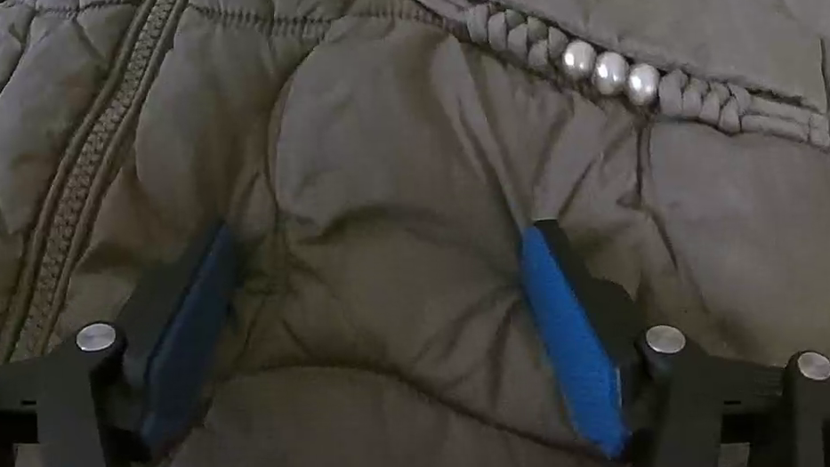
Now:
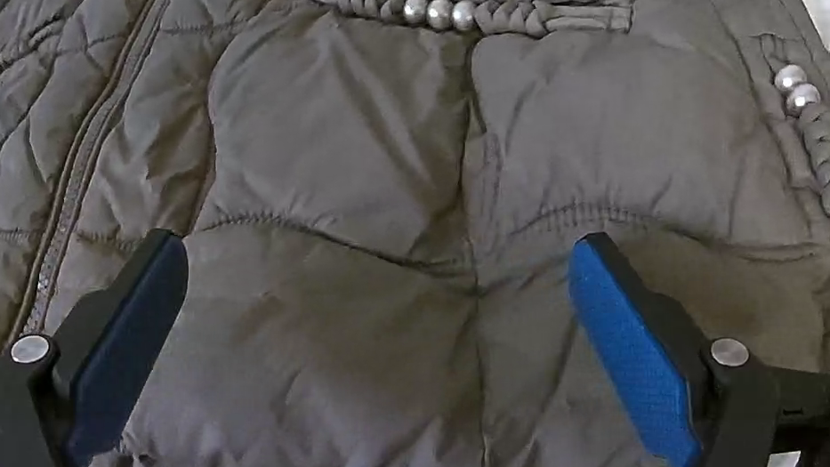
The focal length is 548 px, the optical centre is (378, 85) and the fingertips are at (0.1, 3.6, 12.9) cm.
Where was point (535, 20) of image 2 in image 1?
[733, 113]
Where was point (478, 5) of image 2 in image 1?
[663, 75]
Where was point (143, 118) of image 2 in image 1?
[164, 162]
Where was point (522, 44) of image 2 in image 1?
[718, 149]
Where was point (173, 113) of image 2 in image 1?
[212, 172]
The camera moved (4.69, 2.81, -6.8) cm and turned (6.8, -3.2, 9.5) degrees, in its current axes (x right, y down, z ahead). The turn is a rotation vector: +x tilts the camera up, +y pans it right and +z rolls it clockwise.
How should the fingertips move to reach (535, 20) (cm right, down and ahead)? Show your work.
In image 1: (733, 113)
Lens distortion: too large to triangulate
Estimated depth: about 18.3 cm
Right of the camera: about 5.4 cm
Down from the camera: about -2.2 cm
Offset = (right, down, depth) - fingertips = (5.4, -2.2, 18.3) - (0.1, 3.6, 12.9) = (5.3, -5.8, 5.4) cm
Between the fingers? no
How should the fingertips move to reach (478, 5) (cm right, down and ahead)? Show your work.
In image 1: (663, 75)
Lens distortion: too large to triangulate
Estimated depth: about 19.6 cm
Right of the camera = (x - centre x) * depth / focal length = (478 - 378) * 19.6 / 548 = 3.6 cm
Down from the camera = (y - centre y) * depth / focal length = (5 - 85) * 19.6 / 548 = -2.9 cm
Offset = (right, down, depth) - fingertips = (3.6, -2.9, 19.6) - (0.1, 3.6, 12.9) = (3.5, -6.5, 6.7) cm
Between the fingers? no
